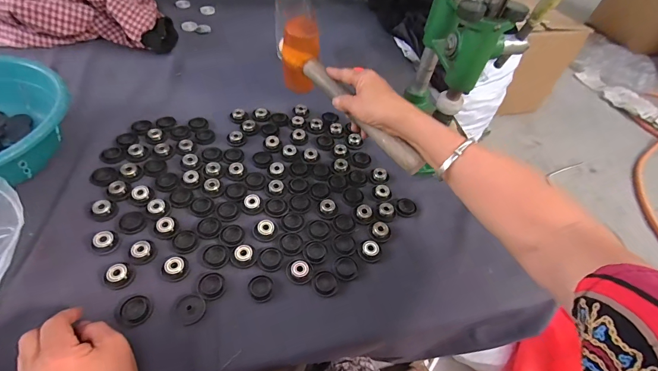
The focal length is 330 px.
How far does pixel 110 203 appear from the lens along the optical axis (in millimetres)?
442

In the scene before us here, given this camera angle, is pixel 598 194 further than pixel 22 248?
Yes

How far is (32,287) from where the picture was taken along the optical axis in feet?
1.177

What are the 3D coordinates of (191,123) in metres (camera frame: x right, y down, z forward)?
(-0.236, -0.105, 0.563)

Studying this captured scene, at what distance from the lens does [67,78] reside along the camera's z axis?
0.614 meters

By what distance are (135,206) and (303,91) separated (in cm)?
31.0

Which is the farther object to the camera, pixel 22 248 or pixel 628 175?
pixel 628 175

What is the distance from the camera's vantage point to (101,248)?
0.403 meters

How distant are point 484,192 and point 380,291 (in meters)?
0.176

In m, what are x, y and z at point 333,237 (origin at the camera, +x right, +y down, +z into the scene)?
(0.005, 0.072, 0.452)

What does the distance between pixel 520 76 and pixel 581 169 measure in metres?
0.500

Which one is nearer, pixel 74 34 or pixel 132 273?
pixel 132 273

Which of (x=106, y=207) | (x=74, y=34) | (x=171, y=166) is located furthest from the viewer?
(x=74, y=34)

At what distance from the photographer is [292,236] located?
444 millimetres

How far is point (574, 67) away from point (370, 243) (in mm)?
2115

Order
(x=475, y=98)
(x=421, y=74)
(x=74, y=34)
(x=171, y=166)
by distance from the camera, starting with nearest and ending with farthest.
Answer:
(x=171, y=166) < (x=421, y=74) < (x=74, y=34) < (x=475, y=98)

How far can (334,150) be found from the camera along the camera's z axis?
1.830ft

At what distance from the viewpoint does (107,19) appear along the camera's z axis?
0.675m

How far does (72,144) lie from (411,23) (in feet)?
2.384

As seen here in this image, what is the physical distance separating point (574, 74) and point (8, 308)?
7.794 ft

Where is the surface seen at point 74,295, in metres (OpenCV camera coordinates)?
(-0.288, 0.124, 0.362)

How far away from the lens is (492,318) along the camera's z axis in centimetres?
46.2

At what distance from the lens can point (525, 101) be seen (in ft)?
5.228
